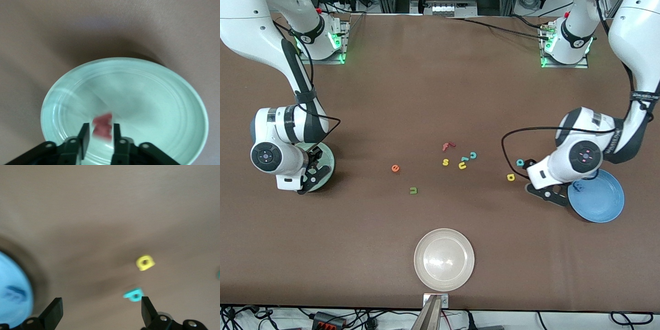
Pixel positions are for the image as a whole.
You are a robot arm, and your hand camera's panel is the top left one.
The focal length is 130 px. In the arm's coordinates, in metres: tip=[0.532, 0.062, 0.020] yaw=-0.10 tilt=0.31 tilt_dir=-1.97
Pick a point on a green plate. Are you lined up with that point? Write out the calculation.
Green plate: pixel (165, 103)
Going straight down, the gripper lands at: (102, 126)
Offset right in the picture ~ 0.076 m
Offset up in the picture ~ 0.032 m
Picture right, in the arm's axes = (cos(yaw), sin(yaw)) = (cos(-0.10), sin(-0.10)) = (0.995, -0.100)
Picture up, in the arm's axes = (-sin(yaw), cos(yaw)) = (0.100, 0.995)
Move = offset right * picture right + offset up * picture up = 0.076 * (0.995, -0.100) + 0.032 * (0.100, 0.995) = (0.079, 0.024) m
Goal = tip + move = (0.532, 0.062) + (0.079, 0.024) = (0.611, 0.086) m
Length of the move = sqrt(0.079**2 + 0.024**2) = 0.083 m
Lined up (within 0.02 m)? 0.083 >= 0.02, so no
